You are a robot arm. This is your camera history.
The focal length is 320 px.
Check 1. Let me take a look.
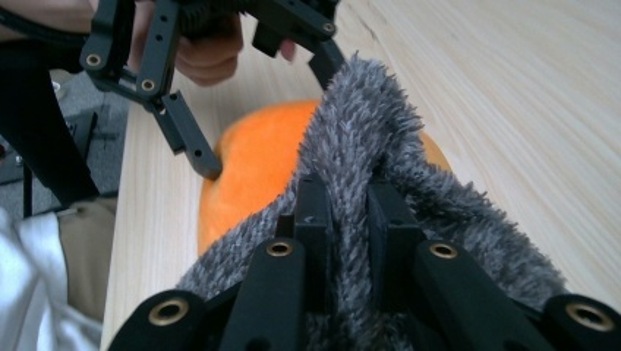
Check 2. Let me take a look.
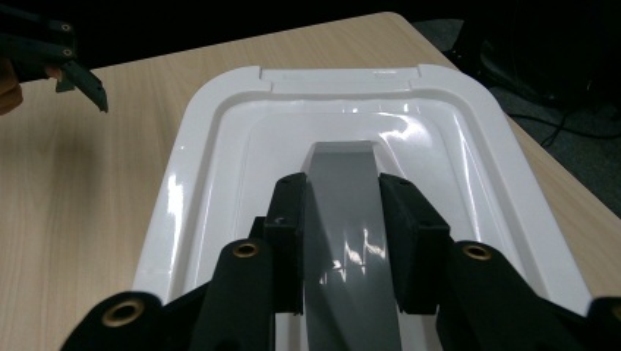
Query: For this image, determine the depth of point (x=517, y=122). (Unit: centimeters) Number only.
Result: 137.7
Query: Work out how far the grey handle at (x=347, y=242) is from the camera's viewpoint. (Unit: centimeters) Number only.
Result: 8.6
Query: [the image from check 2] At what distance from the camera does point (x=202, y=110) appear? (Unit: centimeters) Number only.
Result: 17.0
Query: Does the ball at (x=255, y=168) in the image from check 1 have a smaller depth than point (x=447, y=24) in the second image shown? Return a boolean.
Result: True
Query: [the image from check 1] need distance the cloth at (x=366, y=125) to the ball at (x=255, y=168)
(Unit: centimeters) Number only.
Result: 5.4
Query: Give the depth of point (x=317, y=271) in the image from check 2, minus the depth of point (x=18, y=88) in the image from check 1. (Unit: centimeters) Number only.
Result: -25.5
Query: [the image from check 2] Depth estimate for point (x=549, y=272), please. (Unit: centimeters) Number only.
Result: 10.2
